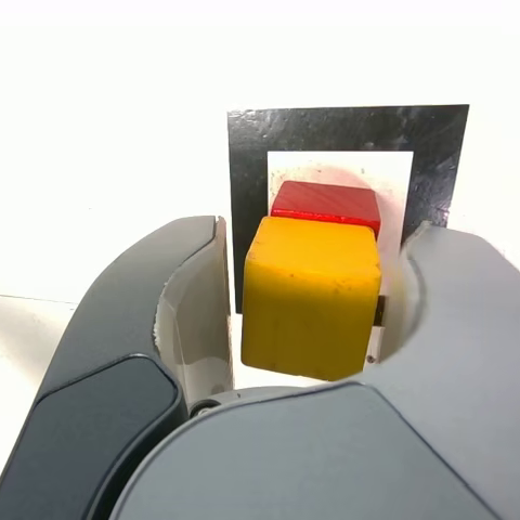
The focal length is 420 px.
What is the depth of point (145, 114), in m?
0.196
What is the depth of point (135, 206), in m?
0.219
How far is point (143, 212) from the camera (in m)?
0.219
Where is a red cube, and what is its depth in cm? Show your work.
Position in the image: (327, 203)
Edges: (277, 194), (380, 212)
Span in the image = √((380 - 277)² + (212 - 194)²) = 105 px
Real span ≈ 4.0 cm
Distance = focal length · real span / span in the image = 420 · 4.0 / 105 = 16.0 cm
